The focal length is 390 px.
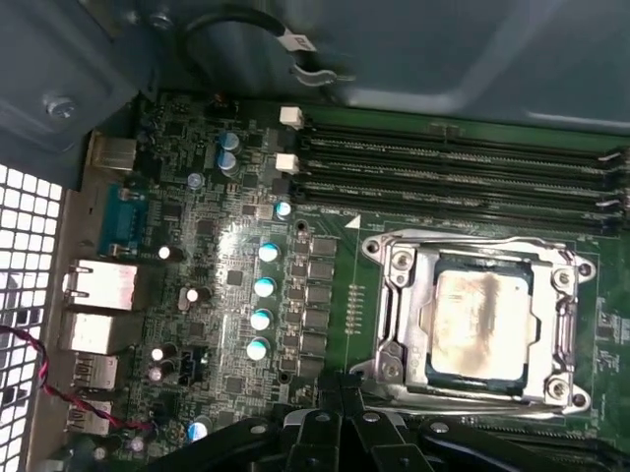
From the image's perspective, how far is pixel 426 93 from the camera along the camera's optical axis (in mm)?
167

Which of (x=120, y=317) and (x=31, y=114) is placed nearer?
(x=31, y=114)

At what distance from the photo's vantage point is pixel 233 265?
0.567 ft

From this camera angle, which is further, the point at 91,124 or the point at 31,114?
the point at 91,124

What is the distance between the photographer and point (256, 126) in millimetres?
179

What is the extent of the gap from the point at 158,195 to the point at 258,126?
0.180ft

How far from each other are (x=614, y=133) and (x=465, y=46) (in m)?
0.096

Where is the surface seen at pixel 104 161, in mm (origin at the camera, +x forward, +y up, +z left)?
(151, 31, 81)

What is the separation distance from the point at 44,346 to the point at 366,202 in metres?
0.136

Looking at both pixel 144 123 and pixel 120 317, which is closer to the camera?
pixel 120 317

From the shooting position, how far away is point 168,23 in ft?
0.419

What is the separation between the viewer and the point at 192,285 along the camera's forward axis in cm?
17.2

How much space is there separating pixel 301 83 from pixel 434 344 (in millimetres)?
123

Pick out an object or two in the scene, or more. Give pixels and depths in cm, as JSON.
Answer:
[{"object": "cover", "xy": [476, 250], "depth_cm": 16.9}, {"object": "cpu", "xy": [476, 324], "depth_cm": 16.2}]

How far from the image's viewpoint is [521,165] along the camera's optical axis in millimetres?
174

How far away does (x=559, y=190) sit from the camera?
0.173 m

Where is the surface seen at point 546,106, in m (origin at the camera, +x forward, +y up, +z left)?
(0.162, 0.056, -0.098)

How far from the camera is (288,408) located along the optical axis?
0.166 meters
